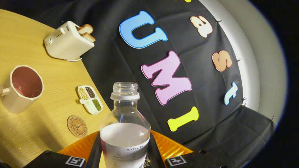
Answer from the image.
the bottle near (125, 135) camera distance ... 0.096 metres
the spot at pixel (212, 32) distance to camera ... 0.816 metres
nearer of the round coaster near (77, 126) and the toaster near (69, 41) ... the round coaster
